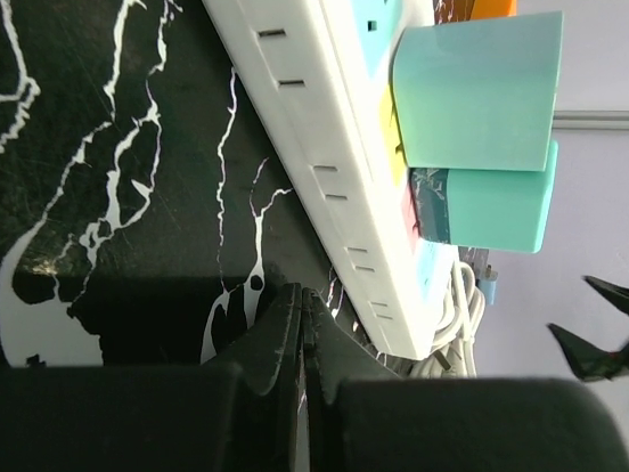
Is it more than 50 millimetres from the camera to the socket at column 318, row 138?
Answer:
Yes.
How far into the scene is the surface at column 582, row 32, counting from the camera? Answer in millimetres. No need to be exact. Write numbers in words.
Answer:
Six hundred sixty-six millimetres.
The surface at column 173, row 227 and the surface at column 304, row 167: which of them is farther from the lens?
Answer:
The surface at column 304, row 167.
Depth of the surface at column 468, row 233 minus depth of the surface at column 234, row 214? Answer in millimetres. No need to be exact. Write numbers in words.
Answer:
Forty-six millimetres.
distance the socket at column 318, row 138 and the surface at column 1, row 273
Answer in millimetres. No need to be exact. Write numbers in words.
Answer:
Seventy-eight millimetres.
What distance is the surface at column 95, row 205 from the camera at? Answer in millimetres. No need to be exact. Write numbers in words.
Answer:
Eighty-two millimetres.
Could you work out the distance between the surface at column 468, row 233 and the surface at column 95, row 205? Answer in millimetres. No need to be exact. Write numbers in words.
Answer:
One hundred thirty millimetres.
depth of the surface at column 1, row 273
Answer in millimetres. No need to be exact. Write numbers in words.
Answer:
Sixty-nine millimetres.
